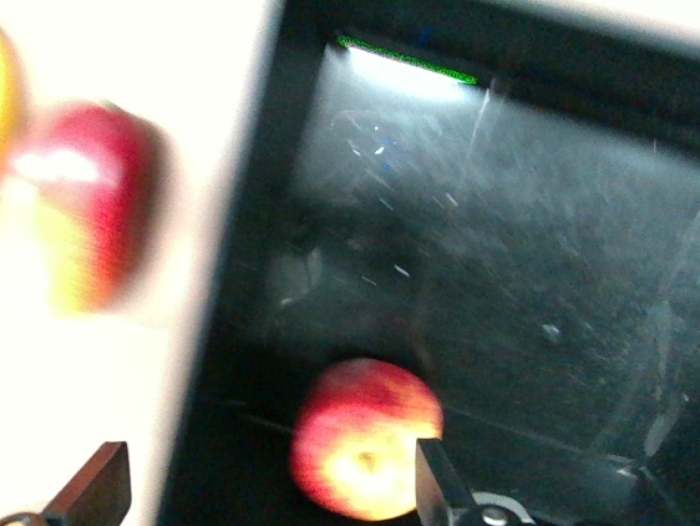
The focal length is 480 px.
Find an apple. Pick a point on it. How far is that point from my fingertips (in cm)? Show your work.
Where the fingertips would meet: pixel (275, 449), depth: about 16.4 cm
Apple: pixel (366, 411), depth: about 22.0 cm
Ahead = object depth - fingertip depth = 22.0 - 16.4 = 5.6 cm
Right of the fingertips: about 3.8 cm
Down from the fingertips: about 0.4 cm
Straight-line distance = sqrt(ahead^2 + right^2 + down^2) = sqrt(5.6^2 + 3.8^2 + 0.4^2) = 6.8 cm
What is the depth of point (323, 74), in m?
0.236
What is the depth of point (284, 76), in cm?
17.6
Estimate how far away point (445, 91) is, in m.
0.230
